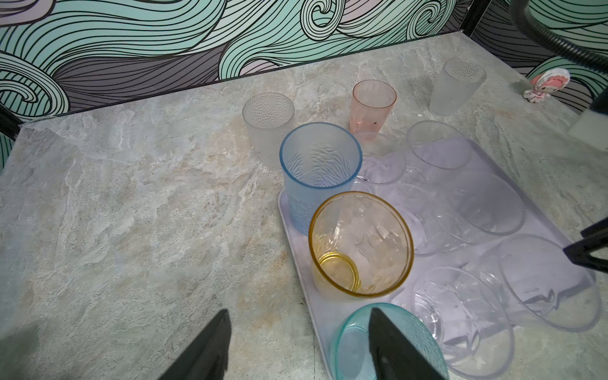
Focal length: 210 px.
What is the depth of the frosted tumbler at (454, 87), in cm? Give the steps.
True size ≈ 6.9 cm
Edges: (439, 74), (468, 98)
Size in pixels = √((468 − 439)² + (98 − 74)²) = 38 px
Depth = focal length × true size / size in pixels = 210 × 6.9 / 38 = 38.1 cm
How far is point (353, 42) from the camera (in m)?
0.60
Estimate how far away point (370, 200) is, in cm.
19.1
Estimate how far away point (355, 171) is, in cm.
20.3
